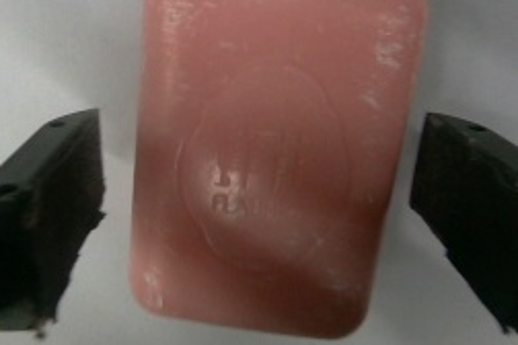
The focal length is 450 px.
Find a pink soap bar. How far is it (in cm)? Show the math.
Position in the image: (272, 140)
Endpoints: (138, 133), (398, 158)
Size in the image = √((398 − 138)² + (158 − 133)²) = 261 px
True size ≈ 5.1 cm
Distance from the camera = focal length × true size ÷ size in the image = 450 × 5.1 ÷ 261 = 8.8 cm
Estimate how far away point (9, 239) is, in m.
0.06
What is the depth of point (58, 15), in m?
0.11
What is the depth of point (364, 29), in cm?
7.9
